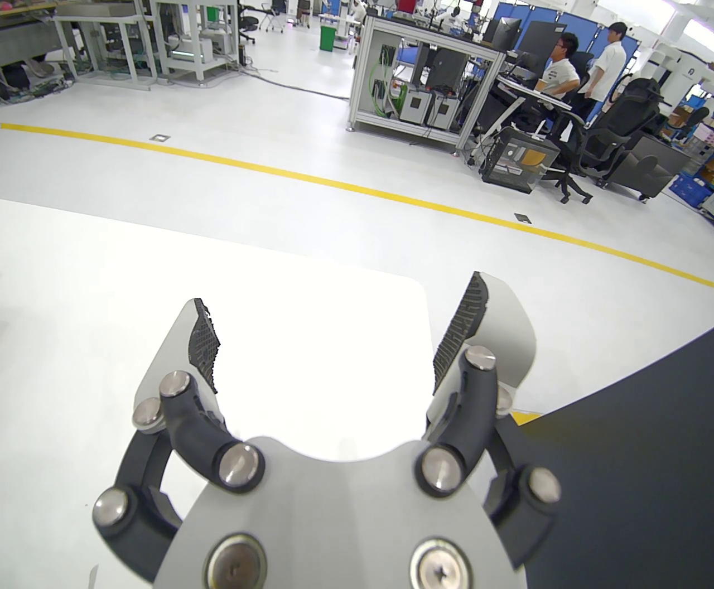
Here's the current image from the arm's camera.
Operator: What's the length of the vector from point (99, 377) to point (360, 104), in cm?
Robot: I get 289 cm.
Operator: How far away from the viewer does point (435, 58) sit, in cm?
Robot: The camera is 255 cm from point (435, 58).
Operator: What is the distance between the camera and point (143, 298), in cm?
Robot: About 35 cm.
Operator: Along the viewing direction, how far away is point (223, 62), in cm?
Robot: Looks like 313 cm.
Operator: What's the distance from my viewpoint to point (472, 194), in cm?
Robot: It's 215 cm away.
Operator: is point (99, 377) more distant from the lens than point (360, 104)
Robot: no
